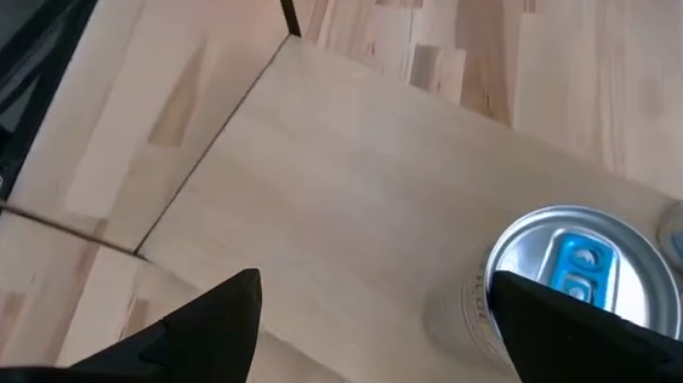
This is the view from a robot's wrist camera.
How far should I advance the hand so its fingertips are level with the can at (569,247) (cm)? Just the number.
1.1

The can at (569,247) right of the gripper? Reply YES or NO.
YES

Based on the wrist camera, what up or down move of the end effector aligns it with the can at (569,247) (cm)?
up by 0.6

